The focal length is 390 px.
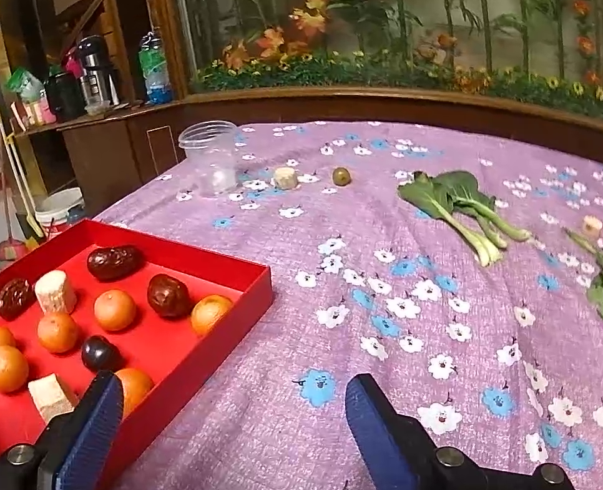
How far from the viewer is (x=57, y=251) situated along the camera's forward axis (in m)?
0.341

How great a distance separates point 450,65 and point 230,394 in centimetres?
137.1

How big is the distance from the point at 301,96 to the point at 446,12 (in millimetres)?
641

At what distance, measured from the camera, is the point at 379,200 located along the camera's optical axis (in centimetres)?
44.9

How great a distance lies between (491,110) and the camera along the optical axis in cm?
116.0

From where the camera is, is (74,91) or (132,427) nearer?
(132,427)

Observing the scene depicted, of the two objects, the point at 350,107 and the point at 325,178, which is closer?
the point at 325,178

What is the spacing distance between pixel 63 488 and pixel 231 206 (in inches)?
16.52

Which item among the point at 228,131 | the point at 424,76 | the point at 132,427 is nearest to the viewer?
the point at 132,427

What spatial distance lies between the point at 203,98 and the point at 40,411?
4.700 feet

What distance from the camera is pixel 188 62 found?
56.13 inches

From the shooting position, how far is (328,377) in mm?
234

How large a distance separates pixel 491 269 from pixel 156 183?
448 millimetres

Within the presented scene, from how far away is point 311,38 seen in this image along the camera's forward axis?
1.269 m

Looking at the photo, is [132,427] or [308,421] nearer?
[132,427]

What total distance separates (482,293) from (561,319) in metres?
0.078

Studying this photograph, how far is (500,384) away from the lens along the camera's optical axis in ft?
0.715

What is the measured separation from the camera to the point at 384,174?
523mm

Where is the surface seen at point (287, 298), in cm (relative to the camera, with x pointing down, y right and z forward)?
(4.2, -1.1, 30.6)

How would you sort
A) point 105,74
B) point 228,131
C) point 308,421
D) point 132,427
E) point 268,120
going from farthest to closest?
point 105,74
point 268,120
point 228,131
point 308,421
point 132,427

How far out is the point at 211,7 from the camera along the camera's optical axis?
51.06 inches

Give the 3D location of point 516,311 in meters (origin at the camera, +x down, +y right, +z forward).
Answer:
(0.049, 0.180, 0.277)

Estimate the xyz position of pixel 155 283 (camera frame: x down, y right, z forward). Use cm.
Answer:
(2.9, -11.2, 28.0)
